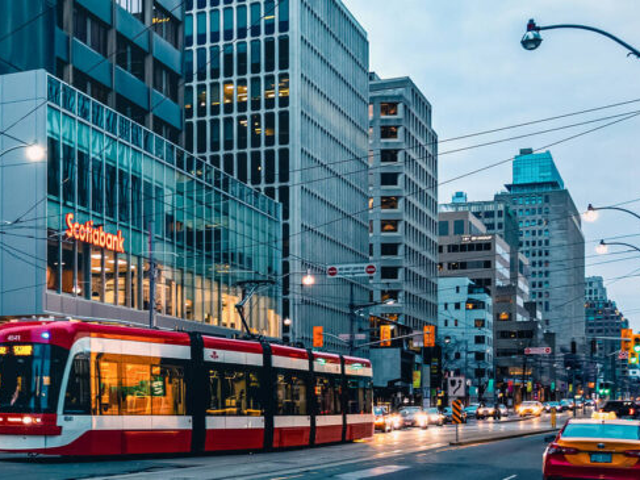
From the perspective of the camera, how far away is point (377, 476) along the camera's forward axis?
818 inches

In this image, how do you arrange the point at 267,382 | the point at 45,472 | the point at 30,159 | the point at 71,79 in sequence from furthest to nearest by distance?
the point at 71,79 > the point at 30,159 > the point at 267,382 > the point at 45,472

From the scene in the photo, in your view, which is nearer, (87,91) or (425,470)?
(425,470)

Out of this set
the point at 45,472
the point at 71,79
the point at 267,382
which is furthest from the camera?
the point at 71,79

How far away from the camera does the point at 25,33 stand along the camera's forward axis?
4701cm

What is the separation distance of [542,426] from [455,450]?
3213 centimetres

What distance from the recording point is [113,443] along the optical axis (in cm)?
2375

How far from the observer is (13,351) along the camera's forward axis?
23.6 m

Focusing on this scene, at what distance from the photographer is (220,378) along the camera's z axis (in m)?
27.7

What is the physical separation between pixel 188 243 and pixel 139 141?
24.0ft

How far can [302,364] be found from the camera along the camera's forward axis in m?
33.1

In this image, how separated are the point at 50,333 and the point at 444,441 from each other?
21.8 metres

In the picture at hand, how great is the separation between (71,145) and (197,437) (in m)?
22.9

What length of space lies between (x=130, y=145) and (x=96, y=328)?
29289 mm

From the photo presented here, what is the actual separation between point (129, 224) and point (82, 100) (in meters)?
7.09

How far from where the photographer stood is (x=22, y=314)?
140ft

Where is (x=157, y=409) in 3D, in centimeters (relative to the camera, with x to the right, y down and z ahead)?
(-415, 432, 2517)

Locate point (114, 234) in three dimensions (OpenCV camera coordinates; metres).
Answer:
(-10.24, -0.26, 49.29)

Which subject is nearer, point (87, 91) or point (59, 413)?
point (59, 413)

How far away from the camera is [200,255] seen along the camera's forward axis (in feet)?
194

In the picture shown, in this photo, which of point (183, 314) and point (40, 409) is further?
point (183, 314)

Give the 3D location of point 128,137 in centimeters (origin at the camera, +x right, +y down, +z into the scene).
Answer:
(-1006, -538, 5179)

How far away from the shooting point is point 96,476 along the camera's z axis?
19.1 m
